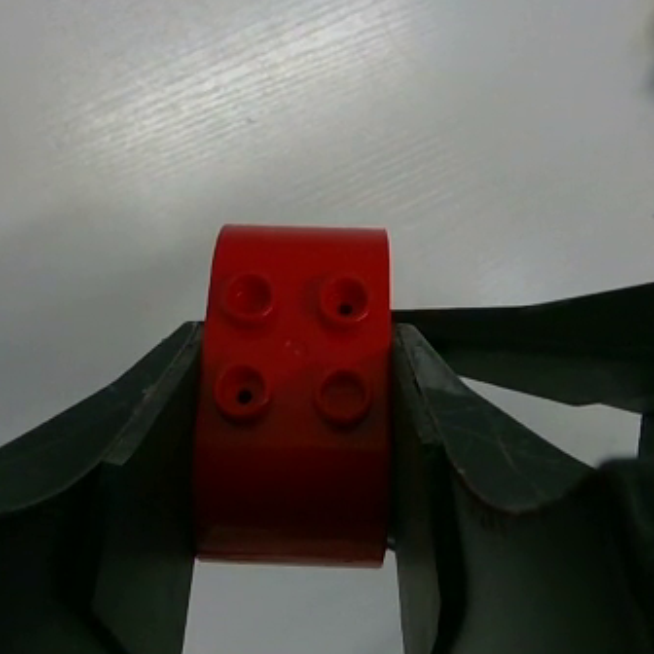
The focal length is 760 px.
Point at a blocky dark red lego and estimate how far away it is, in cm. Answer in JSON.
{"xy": [292, 417], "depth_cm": 12.1}
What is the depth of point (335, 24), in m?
0.365
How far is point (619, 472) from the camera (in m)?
0.034
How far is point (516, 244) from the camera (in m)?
0.416
